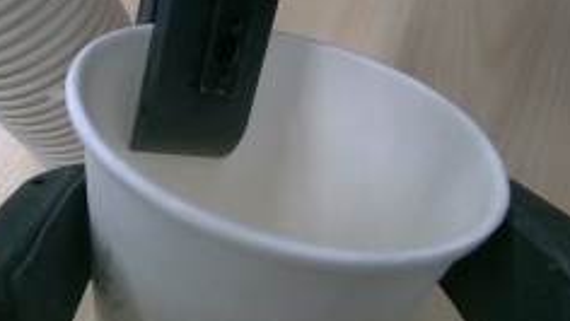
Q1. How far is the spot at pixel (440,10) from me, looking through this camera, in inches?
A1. 9

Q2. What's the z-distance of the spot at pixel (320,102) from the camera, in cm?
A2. 10

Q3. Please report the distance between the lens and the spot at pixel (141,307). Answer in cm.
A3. 7

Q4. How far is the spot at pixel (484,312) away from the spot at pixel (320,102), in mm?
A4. 45

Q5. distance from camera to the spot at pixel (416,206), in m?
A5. 0.09

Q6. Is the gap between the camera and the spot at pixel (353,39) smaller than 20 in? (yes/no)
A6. Yes

